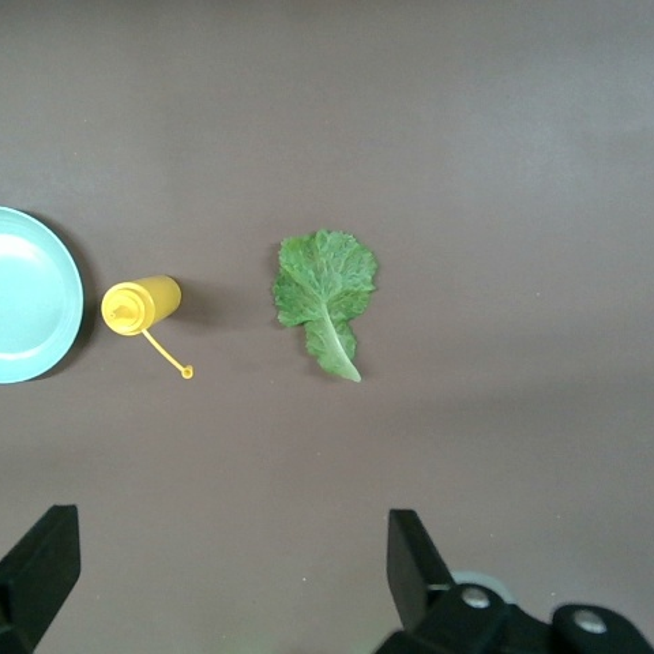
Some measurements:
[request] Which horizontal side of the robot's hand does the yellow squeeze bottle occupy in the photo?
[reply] Left.
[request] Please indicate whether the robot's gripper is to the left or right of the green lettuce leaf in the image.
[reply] Left.
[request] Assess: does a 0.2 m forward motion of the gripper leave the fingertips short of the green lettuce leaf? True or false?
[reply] True.
